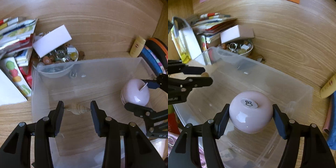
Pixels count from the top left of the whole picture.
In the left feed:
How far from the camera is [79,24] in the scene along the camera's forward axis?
0.589ft

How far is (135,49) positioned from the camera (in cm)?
27.4

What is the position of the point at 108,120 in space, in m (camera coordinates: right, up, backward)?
(0.025, -0.036, -0.075)

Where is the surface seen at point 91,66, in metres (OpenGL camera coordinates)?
(0.015, 0.033, -0.157)

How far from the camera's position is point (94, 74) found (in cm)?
18.6

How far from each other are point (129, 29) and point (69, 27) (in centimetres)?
22.1

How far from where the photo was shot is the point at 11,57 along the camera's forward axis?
0.277ft

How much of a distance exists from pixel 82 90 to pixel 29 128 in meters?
0.14

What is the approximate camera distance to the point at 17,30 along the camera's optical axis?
2.99 inches

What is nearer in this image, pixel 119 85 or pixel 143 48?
pixel 119 85

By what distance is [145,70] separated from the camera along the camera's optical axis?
0.569ft

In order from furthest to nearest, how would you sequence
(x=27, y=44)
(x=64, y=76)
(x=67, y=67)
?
(x=64, y=76) → (x=67, y=67) → (x=27, y=44)

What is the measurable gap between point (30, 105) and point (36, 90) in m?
0.08

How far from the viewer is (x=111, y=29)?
21.5cm

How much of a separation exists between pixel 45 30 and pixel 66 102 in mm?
182

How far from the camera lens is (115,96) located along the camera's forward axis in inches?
7.67

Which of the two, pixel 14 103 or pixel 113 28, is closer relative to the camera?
pixel 14 103
